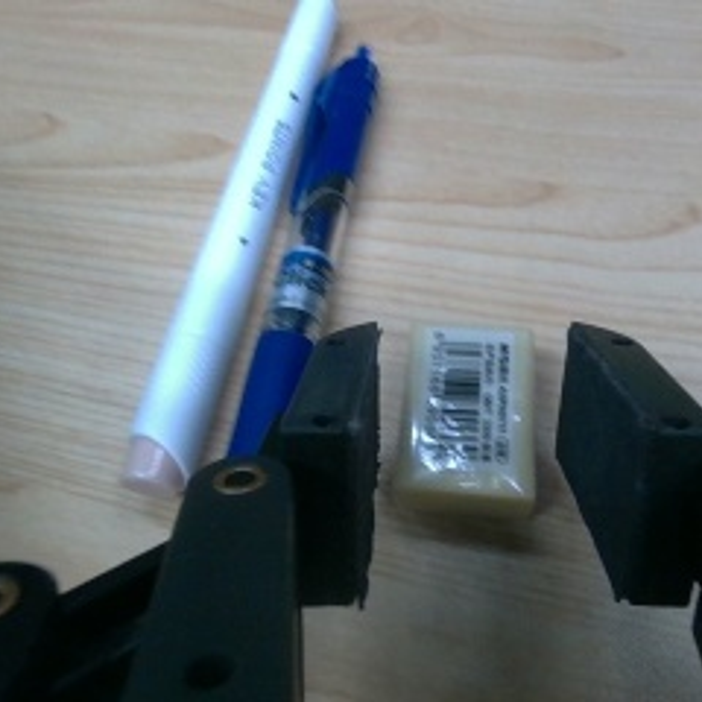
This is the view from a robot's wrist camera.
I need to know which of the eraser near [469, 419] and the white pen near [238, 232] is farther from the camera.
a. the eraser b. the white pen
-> b
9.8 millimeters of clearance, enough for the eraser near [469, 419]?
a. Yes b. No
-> b
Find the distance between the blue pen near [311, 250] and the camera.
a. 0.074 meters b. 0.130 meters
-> b
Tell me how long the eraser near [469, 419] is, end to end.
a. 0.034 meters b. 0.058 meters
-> a
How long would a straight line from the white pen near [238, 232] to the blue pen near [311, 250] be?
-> 0.017 meters
